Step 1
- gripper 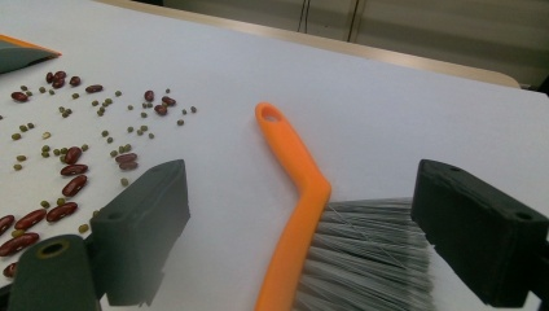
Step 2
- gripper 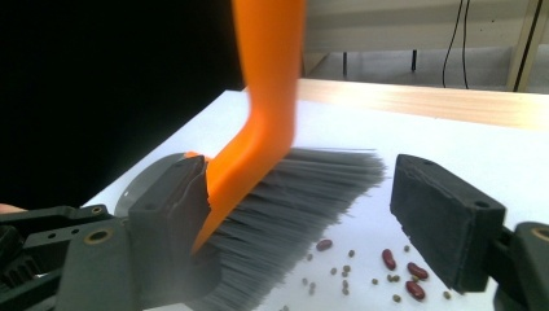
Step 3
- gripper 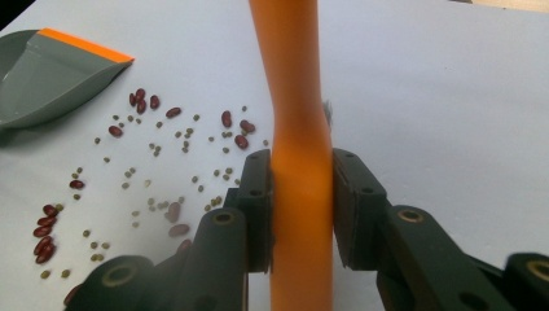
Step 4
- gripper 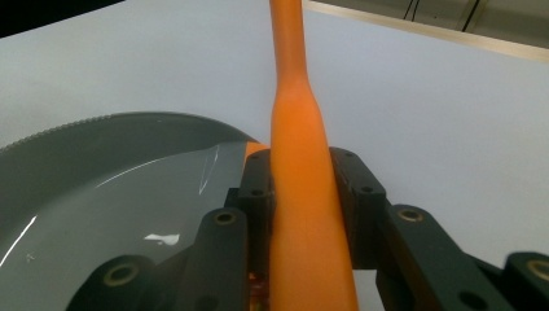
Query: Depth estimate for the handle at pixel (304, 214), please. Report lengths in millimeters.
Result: ~81 millimetres.
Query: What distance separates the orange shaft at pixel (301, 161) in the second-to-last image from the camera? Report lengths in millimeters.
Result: ~91 millimetres.
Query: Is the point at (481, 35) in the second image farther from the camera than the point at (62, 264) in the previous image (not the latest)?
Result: Yes.
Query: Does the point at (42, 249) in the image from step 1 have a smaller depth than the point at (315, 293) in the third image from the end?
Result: Yes.
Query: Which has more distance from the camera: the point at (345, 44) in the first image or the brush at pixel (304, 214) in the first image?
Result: The point at (345, 44) in the first image.
